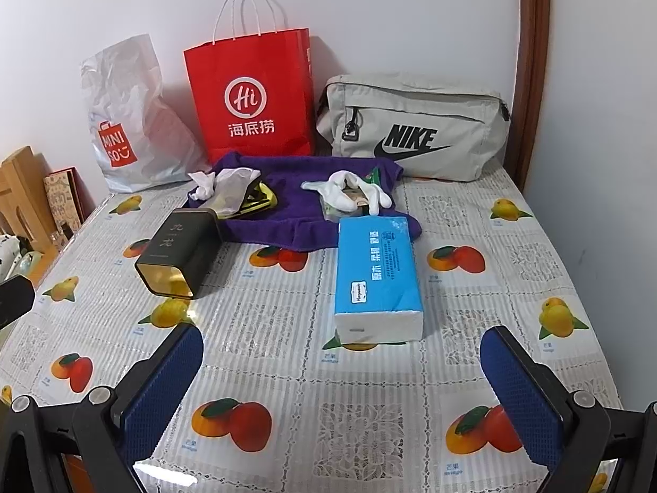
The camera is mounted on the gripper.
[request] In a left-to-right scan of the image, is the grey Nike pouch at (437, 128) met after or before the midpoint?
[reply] after
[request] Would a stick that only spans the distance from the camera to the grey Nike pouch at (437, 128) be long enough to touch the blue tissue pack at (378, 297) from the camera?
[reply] yes
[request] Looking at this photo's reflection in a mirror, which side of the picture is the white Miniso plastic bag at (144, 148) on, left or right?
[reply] right
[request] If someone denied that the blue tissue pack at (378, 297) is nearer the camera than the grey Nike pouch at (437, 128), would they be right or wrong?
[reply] wrong
